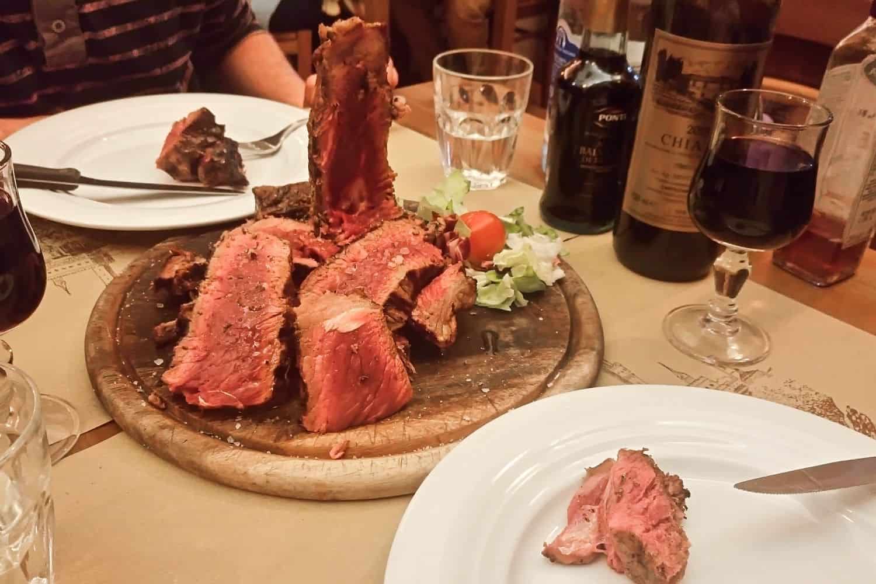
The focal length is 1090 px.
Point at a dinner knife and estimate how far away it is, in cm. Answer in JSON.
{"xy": [78, 178], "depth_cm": 80.5}
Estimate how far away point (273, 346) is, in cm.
64.1
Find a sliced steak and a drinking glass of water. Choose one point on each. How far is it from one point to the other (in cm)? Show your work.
Sliced steak: at (351, 129), depth ≈ 73.8 cm
Drinking glass of water: at (479, 110), depth ≈ 90.7 cm
Difference in the image plane ≈ 10.1 cm
Depth difference = 90.7 - 73.8 = 16.9 cm
Total distance = sqrt(difference in the image plane^2 + depth difference^2) = sqrt(10.1^2 + 16.9^2) = 19.7 cm
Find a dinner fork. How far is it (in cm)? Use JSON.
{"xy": [271, 141], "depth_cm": 90.6}
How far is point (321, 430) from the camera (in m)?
0.62
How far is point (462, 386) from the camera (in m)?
0.66
